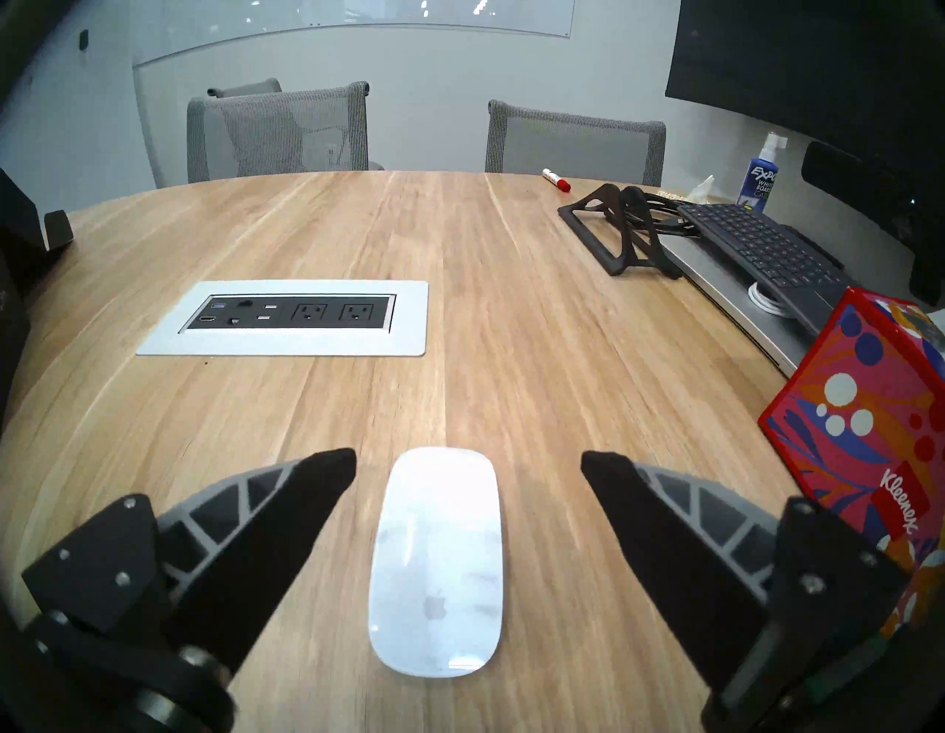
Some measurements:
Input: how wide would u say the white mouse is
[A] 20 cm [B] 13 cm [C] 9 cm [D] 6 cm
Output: [D]
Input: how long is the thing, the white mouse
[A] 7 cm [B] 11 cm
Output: [B]
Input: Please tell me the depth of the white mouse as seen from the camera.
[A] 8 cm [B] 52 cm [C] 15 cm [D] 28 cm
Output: [C]
